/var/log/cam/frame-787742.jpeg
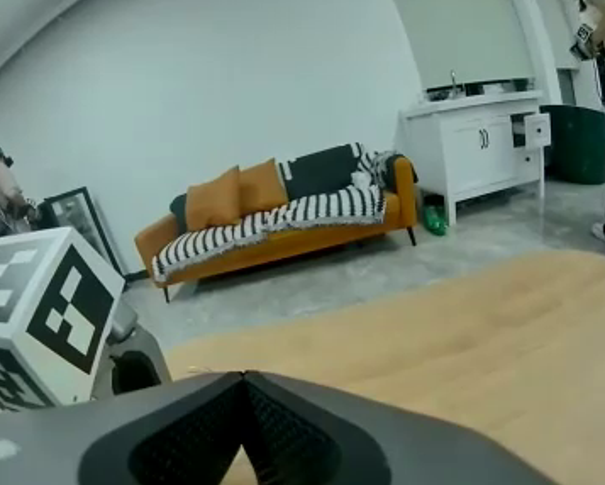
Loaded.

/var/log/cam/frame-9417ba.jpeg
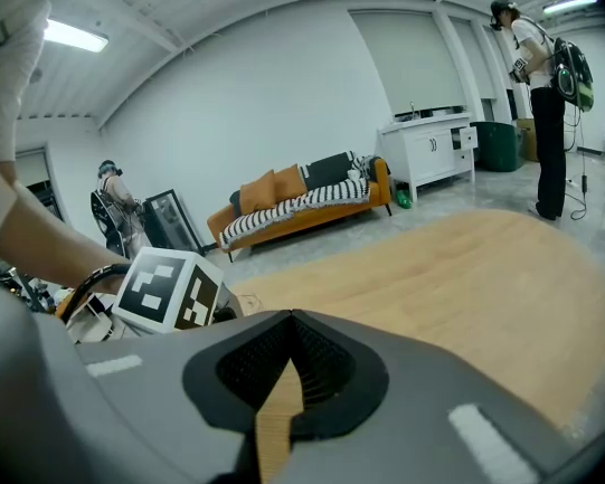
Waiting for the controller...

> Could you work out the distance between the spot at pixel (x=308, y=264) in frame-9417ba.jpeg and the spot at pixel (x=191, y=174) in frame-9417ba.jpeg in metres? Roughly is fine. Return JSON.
{"value_m": 2.0}
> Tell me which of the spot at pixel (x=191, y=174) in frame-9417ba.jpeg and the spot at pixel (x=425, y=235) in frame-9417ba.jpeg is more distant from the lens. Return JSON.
{"value": "spot at pixel (x=191, y=174) in frame-9417ba.jpeg"}
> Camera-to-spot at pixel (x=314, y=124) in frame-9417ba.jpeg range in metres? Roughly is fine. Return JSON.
{"value_m": 1.5}
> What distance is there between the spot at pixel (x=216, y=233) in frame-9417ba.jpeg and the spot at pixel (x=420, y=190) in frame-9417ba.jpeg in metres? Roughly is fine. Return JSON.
{"value_m": 2.0}
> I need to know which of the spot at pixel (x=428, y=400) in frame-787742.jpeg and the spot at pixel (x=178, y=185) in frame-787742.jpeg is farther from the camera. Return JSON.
{"value": "spot at pixel (x=178, y=185) in frame-787742.jpeg"}
